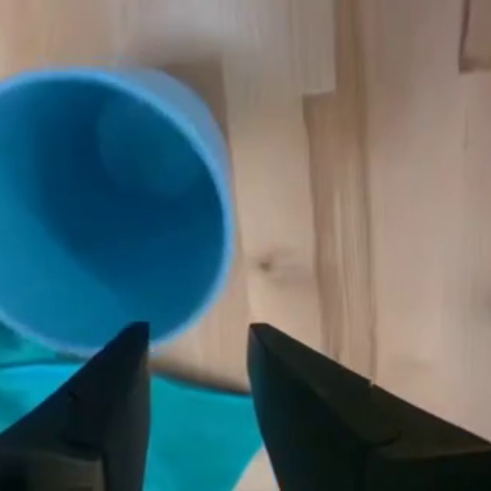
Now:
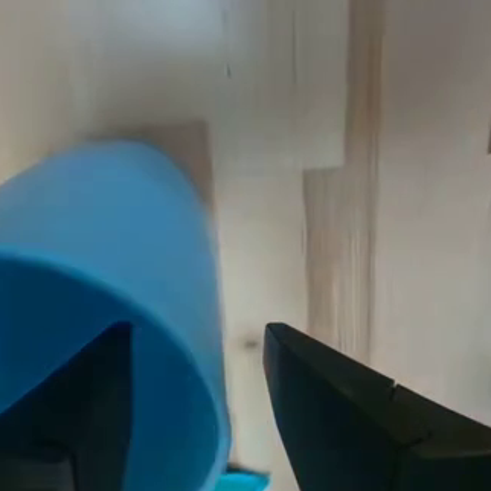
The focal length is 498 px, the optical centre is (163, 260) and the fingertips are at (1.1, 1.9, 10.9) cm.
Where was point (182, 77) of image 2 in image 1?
[200, 13]
